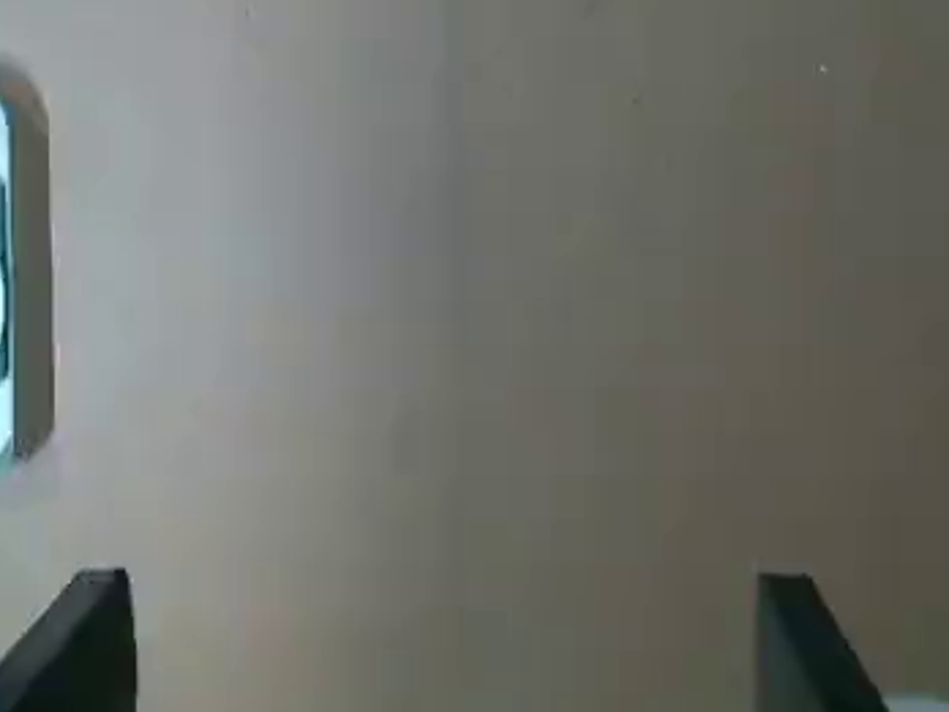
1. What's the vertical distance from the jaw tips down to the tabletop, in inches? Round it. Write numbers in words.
eighteen inches
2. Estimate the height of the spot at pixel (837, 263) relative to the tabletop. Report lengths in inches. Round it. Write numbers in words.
zero inches
